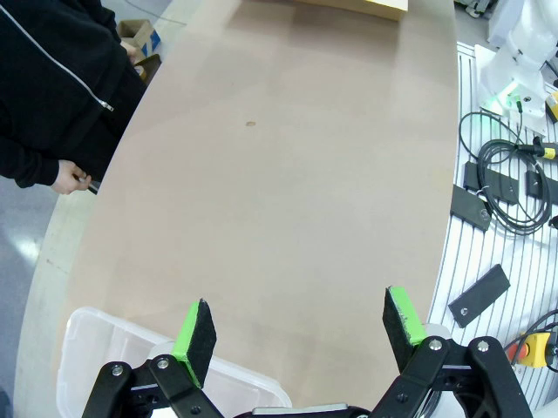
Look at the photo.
Depth-wise, of point (x=302, y=219) and point (x=460, y=35), the nearer is point (x=302, y=219).
The z-distance from the camera to point (x=153, y=99) is 56 centimetres.
Point (x=369, y=360) has a depth from the camera of 42 centimetres.
Looking through the camera, point (x=279, y=340) is about 44 centimetres away.
In the real scene, point (x=83, y=394) and point (x=302, y=219) are separated by 46 centimetres, point to point.
Point (x=83, y=394) appears at a camera distance of 38 centimetres.
